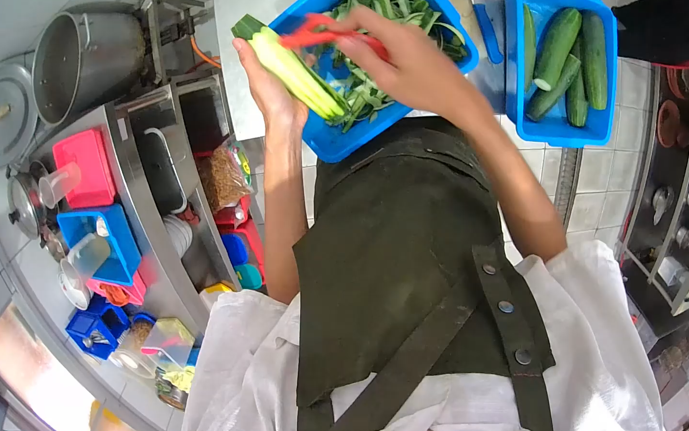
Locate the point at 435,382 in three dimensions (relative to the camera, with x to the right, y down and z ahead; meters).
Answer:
(0.061, 0.118, 0.177)

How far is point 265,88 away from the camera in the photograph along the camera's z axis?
1.011 feet

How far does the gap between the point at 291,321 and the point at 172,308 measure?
1048 millimetres

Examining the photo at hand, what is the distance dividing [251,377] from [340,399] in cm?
7.4

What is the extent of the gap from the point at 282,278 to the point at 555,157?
1672 millimetres

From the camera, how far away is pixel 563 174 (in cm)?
159.5

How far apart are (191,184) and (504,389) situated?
3.468 feet

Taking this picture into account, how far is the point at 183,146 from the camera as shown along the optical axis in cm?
92.4

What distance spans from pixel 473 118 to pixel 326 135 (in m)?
0.287

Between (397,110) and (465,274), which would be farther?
(397,110)

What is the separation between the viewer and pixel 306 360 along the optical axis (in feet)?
0.718

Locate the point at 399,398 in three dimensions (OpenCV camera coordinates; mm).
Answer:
(36, 128, 176)

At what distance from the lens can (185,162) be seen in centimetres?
90.2

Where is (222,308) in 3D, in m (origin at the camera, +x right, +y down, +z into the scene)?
(-0.159, 0.117, 0.346)

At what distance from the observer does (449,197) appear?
1.130ft

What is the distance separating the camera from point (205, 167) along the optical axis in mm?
1211

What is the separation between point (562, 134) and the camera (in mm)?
459

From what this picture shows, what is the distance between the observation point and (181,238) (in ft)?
3.293

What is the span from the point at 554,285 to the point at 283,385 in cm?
26.8
